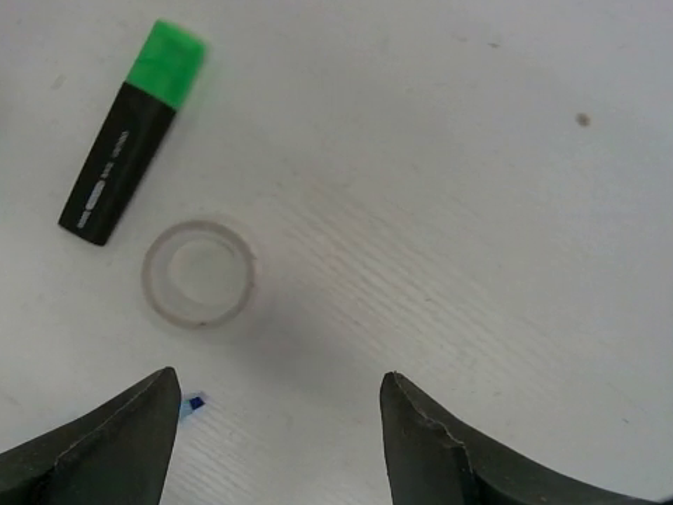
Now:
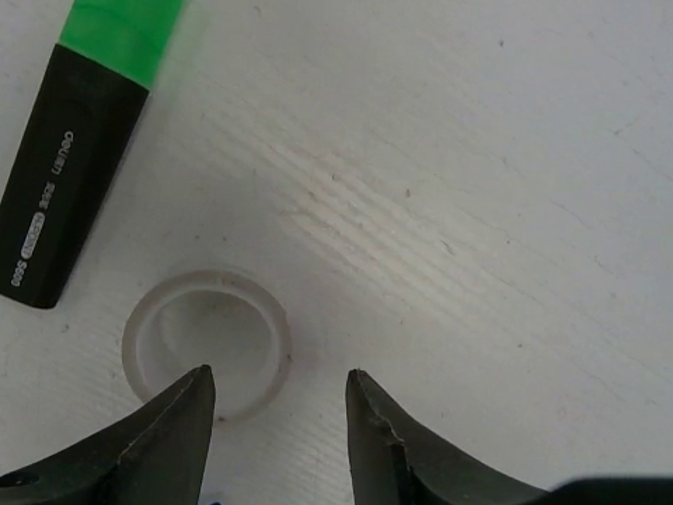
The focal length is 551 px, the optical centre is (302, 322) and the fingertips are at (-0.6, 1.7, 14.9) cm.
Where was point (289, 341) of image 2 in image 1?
[253, 274]
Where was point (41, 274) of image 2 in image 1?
[98, 221]
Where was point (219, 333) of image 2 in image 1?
[207, 266]
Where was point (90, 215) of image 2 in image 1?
[133, 186]
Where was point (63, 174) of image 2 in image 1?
[119, 157]
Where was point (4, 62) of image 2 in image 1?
[92, 95]
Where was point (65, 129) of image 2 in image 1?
[123, 129]
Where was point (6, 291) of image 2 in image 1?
[74, 230]
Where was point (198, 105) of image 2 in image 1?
[209, 122]
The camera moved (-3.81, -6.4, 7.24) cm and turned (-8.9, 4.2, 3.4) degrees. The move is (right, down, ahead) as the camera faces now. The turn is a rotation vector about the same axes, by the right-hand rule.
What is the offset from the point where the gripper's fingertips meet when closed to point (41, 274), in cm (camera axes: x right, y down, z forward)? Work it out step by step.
Same point in image 1: (98, 221)
Lens distortion: small
Without the rotation = (98, 221) rotated by (8.9, -4.2, -3.4) degrees = (32, 139)
Disparity in y = 139 - 274 = -135 px
Pixels from centre = 139 - 322 = -183 px
Depth = (focal length * move down - pixels from centre * move ahead) / disparity = (551 * (-6.4) - (-183) * 7.24) / (-135) = (-3526.4 - (-1324.92)) / (-135) = -2201.48 / (-135) = 16.3 cm
Right of the camera = (x - centre x) * depth / focal length = (41 - 302) * 16.3 / 551 = -7.7 cm
Down from the camera = (y - centre y) * depth / focal length = (274 - 322) * 16.3 / 551 = -1.4 cm
Offset = (right, down, depth) - fingertips = (-7.7, -1.4, 16.3) - (-0.6, 1.7, 14.9) = (-7.1, -3.1, 1.4) cm
Would the fingertips close on that exact spot? no
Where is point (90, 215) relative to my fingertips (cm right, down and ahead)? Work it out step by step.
Same point in image 1: (133, 186)
Lens distortion: small
Without the rotation = (133, 186) rotated by (8.9, -4.2, -3.4) degrees = (66, 98)
Disparity in y = 98 - 215 = -117 px
Pixels from centre = 98 - 322 = -224 px
Depth = (focal length * move down - pixels from centre * move ahead) / disparity = (551 * (-6.4) - (-224) * 7.24) / (-117) = (-3526.4 - (-1621.76)) / (-117) = -1904.64 / (-117) = 16.3 cm
Right of the camera = (x - centre x) * depth / focal length = (90 - 302) * 16.3 / 551 = -6.3 cm
Down from the camera = (y - centre y) * depth / focal length = (215 - 322) * 16.3 / 551 = -3.2 cm
Offset = (right, down, depth) - fingertips = (-6.3, -3.2, 16.3) - (-0.6, 1.7, 14.9) = (-5.7, -4.9, 1.4) cm
Would the fingertips close on that exact spot? no
